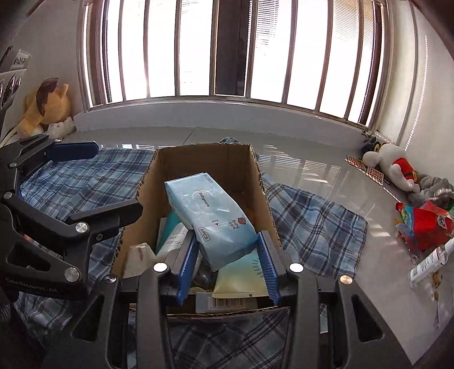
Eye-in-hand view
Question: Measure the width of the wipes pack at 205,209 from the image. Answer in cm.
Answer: Approximately 3.9 cm

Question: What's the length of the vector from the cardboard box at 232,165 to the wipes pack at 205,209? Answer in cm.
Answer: Approximately 14.5 cm

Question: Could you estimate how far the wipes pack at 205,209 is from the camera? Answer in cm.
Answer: Approximately 12.3 cm

